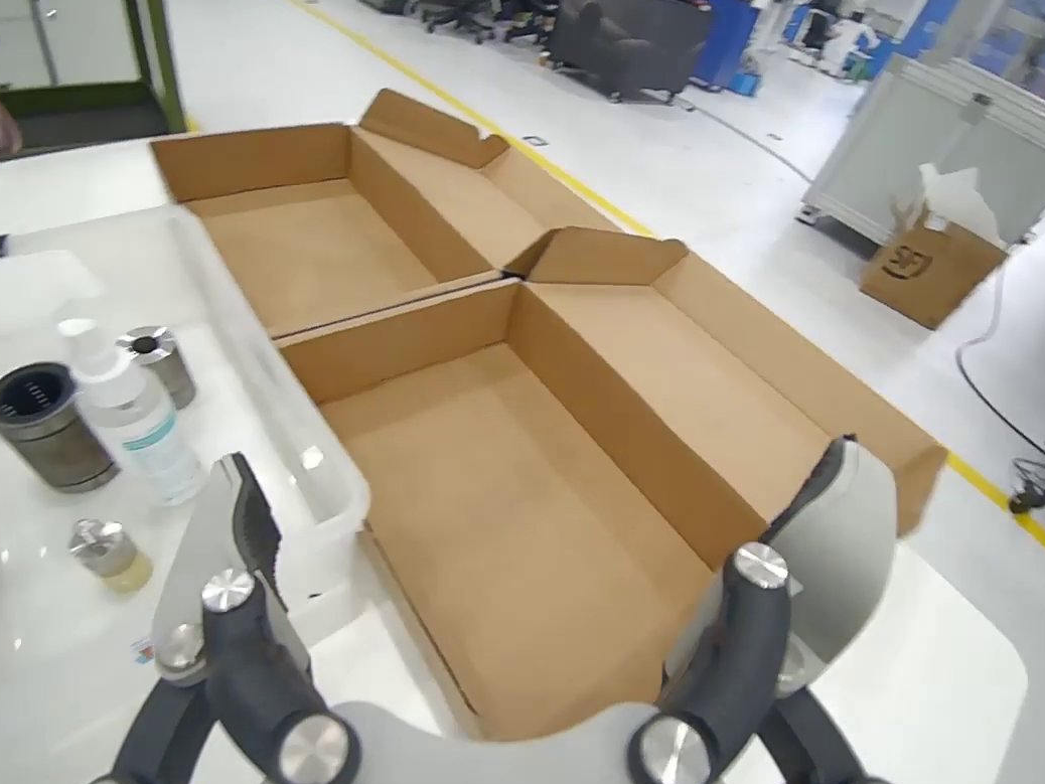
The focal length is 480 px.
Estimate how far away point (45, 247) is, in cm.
30.7
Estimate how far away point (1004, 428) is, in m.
1.640
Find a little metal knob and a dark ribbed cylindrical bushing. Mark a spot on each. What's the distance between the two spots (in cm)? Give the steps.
Little metal knob: pixel (109, 545), depth ≈ 24.7 cm
Dark ribbed cylindrical bushing: pixel (50, 424), depth ≈ 25.9 cm
Offset in the image plane ≈ 7.9 cm
Depth offset = 25.9 − 24.7 = 1.2 cm
Straight-line distance = √(offset in the image plane² + depth offset²) = √(7.9² + 1.2²) = 8.0 cm
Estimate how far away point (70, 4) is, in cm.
132.1
